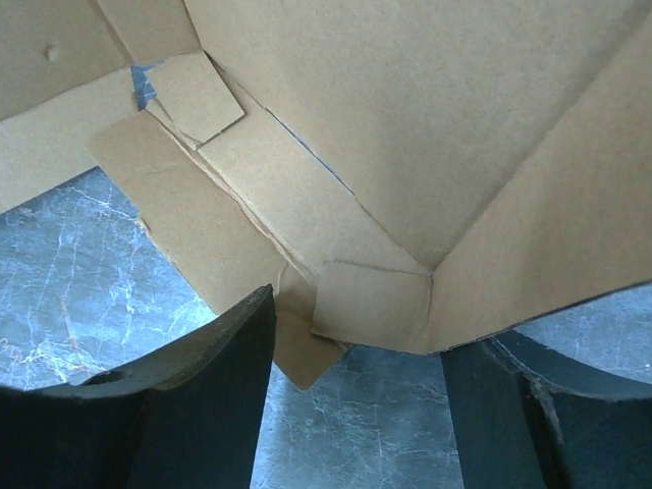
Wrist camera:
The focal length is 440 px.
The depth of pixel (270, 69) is 142 mm.
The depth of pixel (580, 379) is 69 mm.
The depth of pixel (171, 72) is 177 mm.
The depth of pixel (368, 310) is 149 mm.
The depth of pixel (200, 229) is 168 mm.
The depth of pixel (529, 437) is 66 mm.
